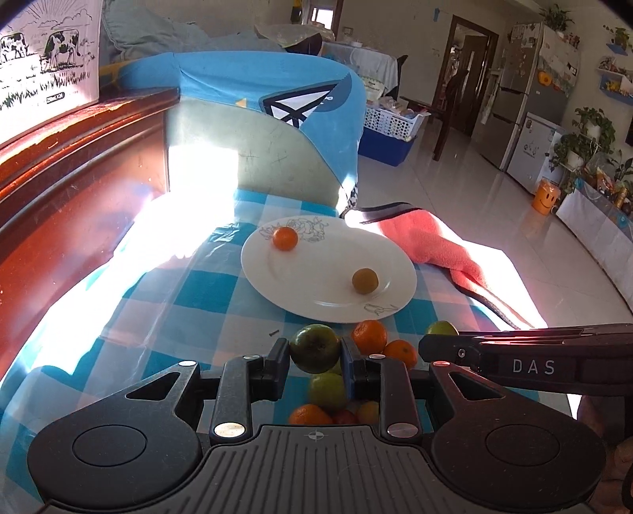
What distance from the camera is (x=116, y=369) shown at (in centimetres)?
20.0

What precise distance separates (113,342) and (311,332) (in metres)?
0.20

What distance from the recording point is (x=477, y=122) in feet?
10.07

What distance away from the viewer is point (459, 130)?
3.70 m

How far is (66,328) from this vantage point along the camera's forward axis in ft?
0.70

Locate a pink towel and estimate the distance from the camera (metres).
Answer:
(438,248), 0.371 metres

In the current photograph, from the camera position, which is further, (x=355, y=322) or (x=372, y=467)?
(x=355, y=322)

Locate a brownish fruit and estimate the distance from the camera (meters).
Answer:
(364, 280), 0.306 meters

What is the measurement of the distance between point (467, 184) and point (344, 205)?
179.6cm

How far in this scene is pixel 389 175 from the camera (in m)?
1.61

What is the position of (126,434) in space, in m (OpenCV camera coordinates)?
(-0.045, 0.038, 0.051)

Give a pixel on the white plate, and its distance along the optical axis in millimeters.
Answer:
[317,285], 321 millimeters

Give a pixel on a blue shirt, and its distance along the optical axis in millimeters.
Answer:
(231, 76), 351 millimeters

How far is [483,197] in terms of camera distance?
175.9 centimetres

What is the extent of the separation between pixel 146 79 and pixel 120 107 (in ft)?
0.59

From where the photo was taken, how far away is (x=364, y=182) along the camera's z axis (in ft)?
4.82

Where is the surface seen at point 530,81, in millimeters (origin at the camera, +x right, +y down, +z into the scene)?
(2103, -1898, 1871)

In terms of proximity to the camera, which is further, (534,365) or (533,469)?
(534,365)

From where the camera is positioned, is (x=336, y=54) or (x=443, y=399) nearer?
(x=443, y=399)

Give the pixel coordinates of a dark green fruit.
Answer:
[314, 348]

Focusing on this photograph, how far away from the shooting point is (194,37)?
2.314ft

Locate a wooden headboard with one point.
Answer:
(79, 166)

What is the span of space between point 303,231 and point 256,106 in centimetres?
20.3
